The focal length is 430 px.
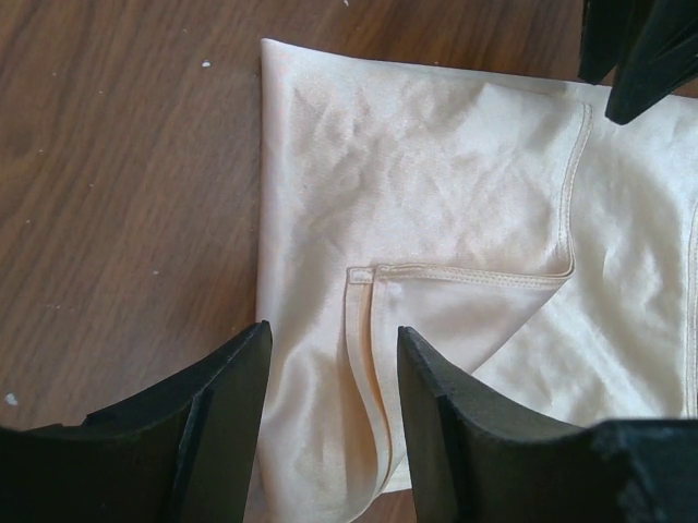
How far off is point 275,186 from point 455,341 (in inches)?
5.23

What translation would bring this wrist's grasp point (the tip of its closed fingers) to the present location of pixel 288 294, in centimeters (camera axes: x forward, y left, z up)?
(8.1, 2.8, 0.8)

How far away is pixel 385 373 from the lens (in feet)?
0.776

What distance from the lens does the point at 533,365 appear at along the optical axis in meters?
0.262

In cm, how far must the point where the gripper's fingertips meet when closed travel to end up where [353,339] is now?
9.0

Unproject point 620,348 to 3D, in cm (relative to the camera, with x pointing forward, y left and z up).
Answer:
(27.6, -17.3, -5.5)

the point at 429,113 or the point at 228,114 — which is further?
the point at 429,113

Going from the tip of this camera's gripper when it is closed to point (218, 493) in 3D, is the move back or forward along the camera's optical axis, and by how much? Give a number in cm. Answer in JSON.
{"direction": "back", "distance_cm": 5.7}

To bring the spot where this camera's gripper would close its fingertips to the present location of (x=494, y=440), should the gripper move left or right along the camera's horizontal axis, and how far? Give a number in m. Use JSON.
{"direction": "right", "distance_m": 0.026}

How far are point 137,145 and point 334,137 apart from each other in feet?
0.329

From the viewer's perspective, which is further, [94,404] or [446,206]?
[446,206]

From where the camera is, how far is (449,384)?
0.093 metres

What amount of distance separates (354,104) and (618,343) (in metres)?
0.227

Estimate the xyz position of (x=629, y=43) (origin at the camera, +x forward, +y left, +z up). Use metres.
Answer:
(0.181, -0.118, 0.096)

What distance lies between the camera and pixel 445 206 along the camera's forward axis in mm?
248

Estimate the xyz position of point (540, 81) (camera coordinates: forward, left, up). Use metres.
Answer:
(0.263, -0.115, 0.115)

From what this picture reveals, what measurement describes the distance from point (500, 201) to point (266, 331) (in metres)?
0.175

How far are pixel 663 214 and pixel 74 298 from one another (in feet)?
1.178

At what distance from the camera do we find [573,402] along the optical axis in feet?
0.878

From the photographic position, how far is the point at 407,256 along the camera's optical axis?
24.4 centimetres

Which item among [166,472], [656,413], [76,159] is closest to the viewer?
[166,472]

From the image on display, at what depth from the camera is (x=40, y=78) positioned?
0.662 feet

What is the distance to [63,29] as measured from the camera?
0.668ft

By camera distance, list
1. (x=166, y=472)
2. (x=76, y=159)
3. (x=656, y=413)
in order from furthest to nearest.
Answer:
(x=656, y=413)
(x=76, y=159)
(x=166, y=472)

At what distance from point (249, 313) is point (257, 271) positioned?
0.022 m

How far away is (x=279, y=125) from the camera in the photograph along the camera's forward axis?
224mm

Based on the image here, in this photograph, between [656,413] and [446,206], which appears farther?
[656,413]
